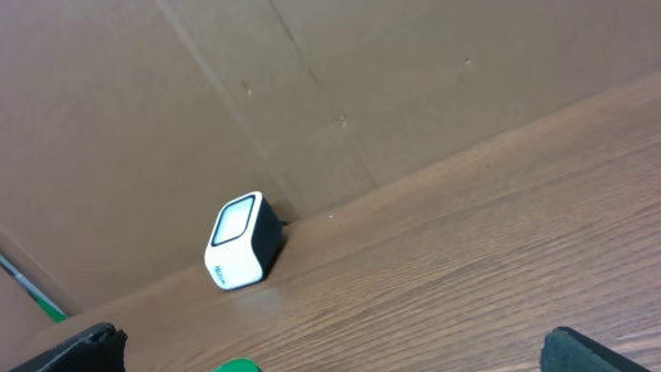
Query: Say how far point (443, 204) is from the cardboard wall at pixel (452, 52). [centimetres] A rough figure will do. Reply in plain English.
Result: Between point (443, 204) and the cardboard wall at pixel (452, 52), the distance is 20 centimeters.
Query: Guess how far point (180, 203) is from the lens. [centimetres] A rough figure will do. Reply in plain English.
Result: The distance from the camera to point (180, 203) is 76 centimeters.
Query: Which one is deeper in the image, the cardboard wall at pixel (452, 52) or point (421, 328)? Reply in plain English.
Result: Given point (421, 328) and the cardboard wall at pixel (452, 52), the farther one from the lens is the cardboard wall at pixel (452, 52).
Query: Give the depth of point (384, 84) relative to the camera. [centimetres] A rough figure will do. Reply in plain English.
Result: In camera coordinates, point (384, 84) has a depth of 58 centimeters.
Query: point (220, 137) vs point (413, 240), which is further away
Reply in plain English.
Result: In this photo, of point (220, 137) and point (413, 240), the more distant one is point (220, 137).
